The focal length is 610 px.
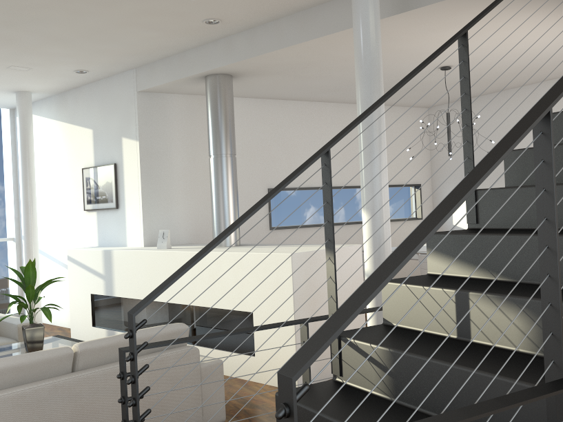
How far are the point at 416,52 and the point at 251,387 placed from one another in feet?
8.55

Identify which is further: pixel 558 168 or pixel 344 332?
pixel 558 168

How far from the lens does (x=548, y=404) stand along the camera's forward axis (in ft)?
4.81

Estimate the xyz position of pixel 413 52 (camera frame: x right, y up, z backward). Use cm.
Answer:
(95, 114, -441)

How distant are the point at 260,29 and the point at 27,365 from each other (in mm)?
2732

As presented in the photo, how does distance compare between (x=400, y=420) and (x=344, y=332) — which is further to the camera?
(x=344, y=332)

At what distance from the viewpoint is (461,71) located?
258cm

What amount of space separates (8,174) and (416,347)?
20.2 feet

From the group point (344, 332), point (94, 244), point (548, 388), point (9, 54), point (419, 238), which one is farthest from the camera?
point (94, 244)

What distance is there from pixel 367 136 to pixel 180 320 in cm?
214

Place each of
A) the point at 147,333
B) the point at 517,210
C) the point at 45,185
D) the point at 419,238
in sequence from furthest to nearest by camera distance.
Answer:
the point at 45,185, the point at 147,333, the point at 517,210, the point at 419,238

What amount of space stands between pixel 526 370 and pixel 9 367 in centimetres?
195

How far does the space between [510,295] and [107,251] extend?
3.92m

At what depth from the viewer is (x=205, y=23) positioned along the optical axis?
4110 millimetres

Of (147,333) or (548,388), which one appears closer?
(548,388)

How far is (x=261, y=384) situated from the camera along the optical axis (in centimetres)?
393

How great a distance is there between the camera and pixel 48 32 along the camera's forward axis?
415 cm

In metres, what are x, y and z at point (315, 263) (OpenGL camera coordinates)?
(0.22, -0.33, -3.91)

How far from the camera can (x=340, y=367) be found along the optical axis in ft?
7.12

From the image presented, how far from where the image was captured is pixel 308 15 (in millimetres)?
3951

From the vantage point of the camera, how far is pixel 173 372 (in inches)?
117

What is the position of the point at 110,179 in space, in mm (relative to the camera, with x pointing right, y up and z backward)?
(-1571, 288, -5577)

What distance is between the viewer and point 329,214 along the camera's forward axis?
218 cm
